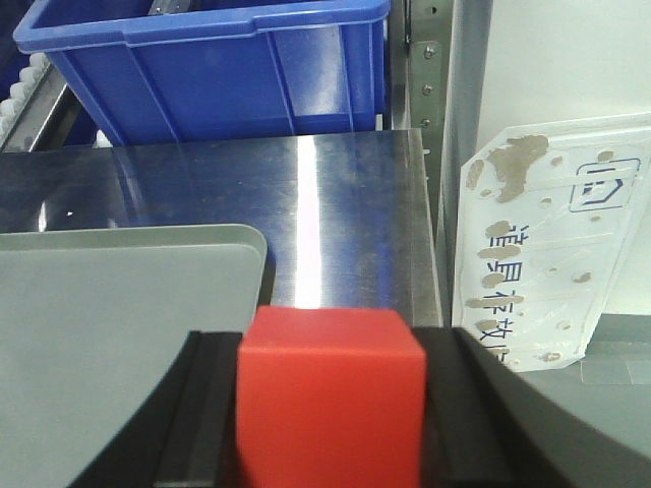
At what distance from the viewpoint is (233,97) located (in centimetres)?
51.2

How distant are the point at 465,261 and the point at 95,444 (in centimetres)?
71.4

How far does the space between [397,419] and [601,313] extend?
3.519ft

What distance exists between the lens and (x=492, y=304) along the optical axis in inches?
38.76

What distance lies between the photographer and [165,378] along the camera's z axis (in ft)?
0.310

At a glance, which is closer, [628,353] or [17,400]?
[17,400]

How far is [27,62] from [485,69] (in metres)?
0.660

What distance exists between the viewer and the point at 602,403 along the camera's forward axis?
1.073 metres

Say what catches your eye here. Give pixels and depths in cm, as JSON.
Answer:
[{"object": "white plastic sign", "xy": [549, 245], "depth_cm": 87.5}, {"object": "blue bin", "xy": [225, 61], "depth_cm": 47.5}, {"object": "red block", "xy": [328, 402], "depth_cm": 8.7}, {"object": "steel table", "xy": [306, 183], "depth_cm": 47.1}]

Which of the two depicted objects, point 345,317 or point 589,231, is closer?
point 345,317

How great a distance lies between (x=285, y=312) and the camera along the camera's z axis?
0.355 feet

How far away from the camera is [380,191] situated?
1.469ft

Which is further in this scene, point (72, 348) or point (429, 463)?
point (72, 348)

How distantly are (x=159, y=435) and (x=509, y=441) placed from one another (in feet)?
0.174

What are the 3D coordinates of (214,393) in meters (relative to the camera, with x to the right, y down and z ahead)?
(-0.019, 0.029, 0.090)

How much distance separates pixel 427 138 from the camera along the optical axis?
678mm

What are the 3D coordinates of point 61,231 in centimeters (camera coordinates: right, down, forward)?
(-22.1, 0.4, 43.5)

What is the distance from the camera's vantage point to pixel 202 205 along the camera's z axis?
467 mm
